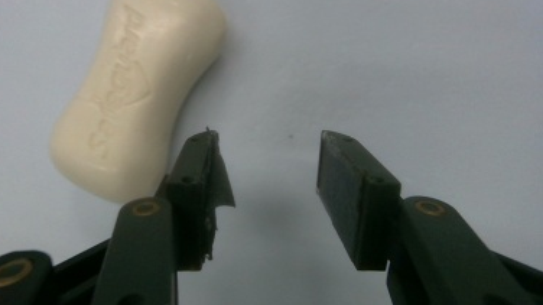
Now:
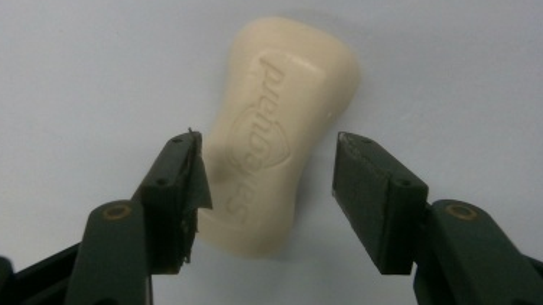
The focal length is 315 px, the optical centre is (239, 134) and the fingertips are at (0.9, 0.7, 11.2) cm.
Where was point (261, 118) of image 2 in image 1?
[123, 59]
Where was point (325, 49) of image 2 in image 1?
out of view
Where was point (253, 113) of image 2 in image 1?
[116, 54]
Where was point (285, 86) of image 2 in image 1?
[145, 28]
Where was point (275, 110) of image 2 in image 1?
[135, 51]
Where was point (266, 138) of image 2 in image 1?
[127, 76]
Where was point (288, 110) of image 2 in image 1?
[147, 51]
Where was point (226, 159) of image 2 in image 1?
[90, 97]
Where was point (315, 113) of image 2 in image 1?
[174, 55]
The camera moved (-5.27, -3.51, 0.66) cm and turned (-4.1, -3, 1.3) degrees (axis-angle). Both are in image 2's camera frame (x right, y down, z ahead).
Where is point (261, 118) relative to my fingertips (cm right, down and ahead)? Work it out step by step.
In image 1: (123, 59)
Lens distortion: small
With the camera's turn undone = (123, 59) rotated by (4.1, 3, -1.3) degrees = (137, 39)
Shift in x = 137 - 261 = -124 px
Pixels from centre = 137 - 239 = -102 px
Depth = (focal length * move right - pixels from centre * move ahead) / shift = (315 * (-5.27) - (-102) * 0.66) / (-124) = (-1660.05 - (-67.32)) / (-124) = -1592.73 / (-124) = 12.8 cm
Right of the camera = (x - centre x) * depth / focal length = (261 - 239) * 12.8 / 315 = 0.9 cm
Down from the camera = (y - centre y) * depth / focal length = (118 - 134) * 12.8 / 315 = -0.7 cm
From the fingertips = (right, down, depth) - fingertips = (0.9, -0.7, 12.8) - (0.9, 0.7, 11.2) = (0.0, -1.4, 1.6) cm
Would the fingertips close on that exact spot? no
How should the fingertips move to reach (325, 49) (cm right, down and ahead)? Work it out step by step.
In image 1: out of view, so can't triangulate
Depth ≈ 12.6 cm
Right of the camera = (x - centre x) * depth / focal length = (325 - 239) * 12.6 / 315 = 3.4 cm
Down from the camera = (y - centre y) * depth / focal length = (49 - 134) * 12.6 / 315 = -3.4 cm
From the fingertips = (right, down, depth) - fingertips = (3.4, -3.4, 12.6) - (0.9, 0.7, 11.2) = (2.5, -4.1, 1.4) cm
Would the fingertips close on that exact spot? no
